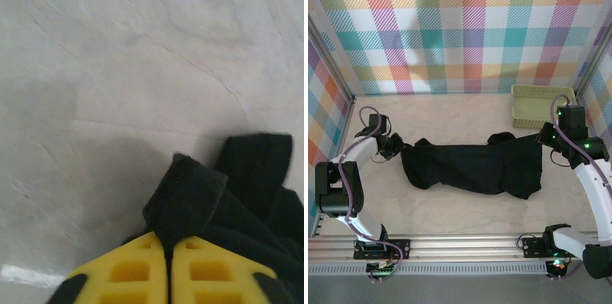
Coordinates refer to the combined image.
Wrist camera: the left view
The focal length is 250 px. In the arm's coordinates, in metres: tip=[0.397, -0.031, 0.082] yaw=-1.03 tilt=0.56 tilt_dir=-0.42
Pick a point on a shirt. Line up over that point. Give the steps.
Shirt: pixel (186, 197)
Where the gripper would land: (121, 199)
Offset right in the picture: about 0.005 m
Offset up in the picture: about 0.020 m
Picture right, in the arm's axes = (cos(yaw), sin(yaw)) = (cos(-1.03), sin(-1.03)) = (0.515, -0.857)
Picture up, in the arm's axes = (-sin(yaw), cos(yaw)) = (0.857, 0.515)
Move = offset right * picture right + offset up * picture up = 0.005 * (0.515, -0.857) + 0.020 * (0.857, 0.515) = (0.020, 0.006) m
Target = tip + move = (0.397, -0.031) + (0.020, 0.006) = (0.417, -0.025) m
Length of the move = sqrt(0.020^2 + 0.006^2) = 0.021 m
Lined up to begin with (within 0.02 m)? 0.021 >= 0.02, so no
